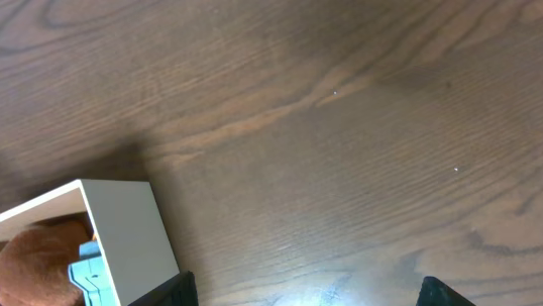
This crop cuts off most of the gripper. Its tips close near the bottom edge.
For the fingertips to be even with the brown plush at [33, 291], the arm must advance 16.4 centimetres.
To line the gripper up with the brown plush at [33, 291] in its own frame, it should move 26.1 centimetres left and 15.4 centimetres down.
